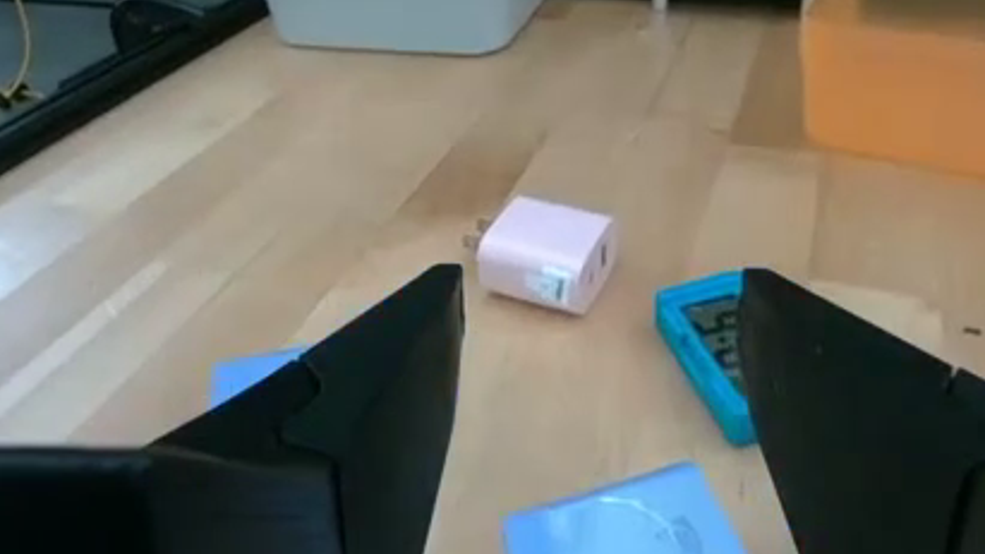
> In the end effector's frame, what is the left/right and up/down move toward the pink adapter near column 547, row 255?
The alignment correction needed for the pink adapter near column 547, row 255 in the gripper's own frame is 0.002 m left and 0.078 m down.
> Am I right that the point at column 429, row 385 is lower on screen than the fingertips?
Yes.
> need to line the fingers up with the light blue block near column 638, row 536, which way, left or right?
The light blue block near column 638, row 536? right.
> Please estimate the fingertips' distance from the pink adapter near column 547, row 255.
The pink adapter near column 547, row 255 is 0.187 m away.
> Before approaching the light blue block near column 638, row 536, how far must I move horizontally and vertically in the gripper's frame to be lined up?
The gripper should go 0.018 m right and 0.098 m down.
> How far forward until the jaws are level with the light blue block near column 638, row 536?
Estimated 0.053 m.
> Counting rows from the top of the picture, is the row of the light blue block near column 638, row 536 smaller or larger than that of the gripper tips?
The row number is larger for the light blue block near column 638, row 536.
